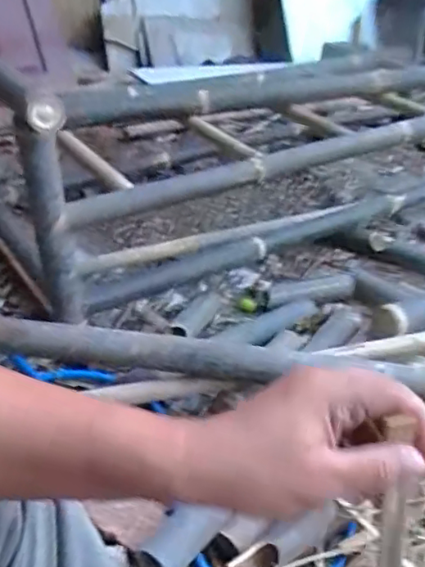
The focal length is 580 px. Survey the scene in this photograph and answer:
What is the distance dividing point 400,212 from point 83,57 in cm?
153.6

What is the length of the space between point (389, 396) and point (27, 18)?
7.470 feet

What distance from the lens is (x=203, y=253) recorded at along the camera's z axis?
1451mm

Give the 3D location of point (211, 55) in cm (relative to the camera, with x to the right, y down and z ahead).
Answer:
(0.3, -102.6, 271.4)

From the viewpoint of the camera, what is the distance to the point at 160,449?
0.984ft

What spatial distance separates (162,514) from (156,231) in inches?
37.88

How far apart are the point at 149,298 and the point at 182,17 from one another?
174.4 cm

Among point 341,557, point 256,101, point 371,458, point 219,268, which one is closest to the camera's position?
point 371,458

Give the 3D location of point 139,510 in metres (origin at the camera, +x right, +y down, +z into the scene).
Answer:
(-0.113, 0.355, 0.876)

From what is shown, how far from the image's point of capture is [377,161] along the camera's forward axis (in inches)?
81.35

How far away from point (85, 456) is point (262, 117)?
6.557 feet

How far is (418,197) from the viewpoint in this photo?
160.9 centimetres

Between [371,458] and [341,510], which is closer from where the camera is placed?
[371,458]

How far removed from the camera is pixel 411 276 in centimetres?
148.7

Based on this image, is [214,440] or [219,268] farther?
[219,268]

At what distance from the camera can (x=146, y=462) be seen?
0.298 meters

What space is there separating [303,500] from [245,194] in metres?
1.629

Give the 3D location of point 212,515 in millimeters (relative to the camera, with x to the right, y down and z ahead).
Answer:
(1, 355, 852)

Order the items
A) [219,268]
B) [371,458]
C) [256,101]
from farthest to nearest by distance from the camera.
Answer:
[256,101] → [219,268] → [371,458]

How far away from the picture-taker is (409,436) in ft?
1.006

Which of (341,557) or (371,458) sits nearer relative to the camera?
(371,458)

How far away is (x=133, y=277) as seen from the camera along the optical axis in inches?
56.97

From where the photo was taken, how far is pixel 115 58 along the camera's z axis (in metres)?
2.661
